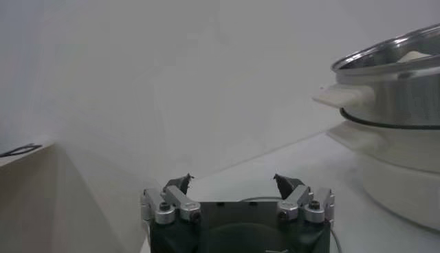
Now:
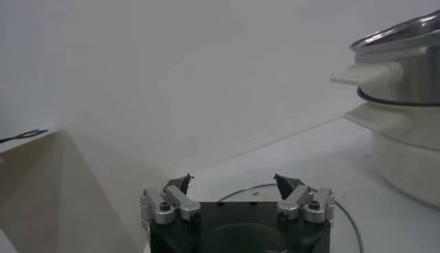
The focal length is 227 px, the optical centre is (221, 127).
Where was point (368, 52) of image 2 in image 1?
[347, 75]
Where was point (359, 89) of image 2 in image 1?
[342, 107]
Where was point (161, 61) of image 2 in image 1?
[154, 77]
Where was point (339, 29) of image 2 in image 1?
[326, 44]
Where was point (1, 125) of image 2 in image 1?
out of view
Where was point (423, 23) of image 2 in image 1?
[397, 44]
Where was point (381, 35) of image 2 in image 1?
[360, 55]
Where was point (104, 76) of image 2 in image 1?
[98, 91]
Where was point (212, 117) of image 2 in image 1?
[204, 130]
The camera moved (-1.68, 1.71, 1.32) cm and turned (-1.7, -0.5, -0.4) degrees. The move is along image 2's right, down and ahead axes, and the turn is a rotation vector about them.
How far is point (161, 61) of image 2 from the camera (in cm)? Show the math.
In image 1: (154, 77)
Lens distortion: small
Corrected for the turn = (154, 77) rotated by (1.7, 0.5, 0.4) degrees = (156, 70)
Disparity in y = 70 − 61 = 9 px, too small to triangulate
Depth ≈ 57.5 cm
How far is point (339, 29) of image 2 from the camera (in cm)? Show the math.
In image 1: (326, 44)
Lens distortion: small
Corrected for the turn = (326, 44) rotated by (1.7, 0.5, 0.4) degrees = (330, 37)
Disparity in x = 330 − 339 = -9 px, too small to triangulate
Depth ≈ 58.6 cm
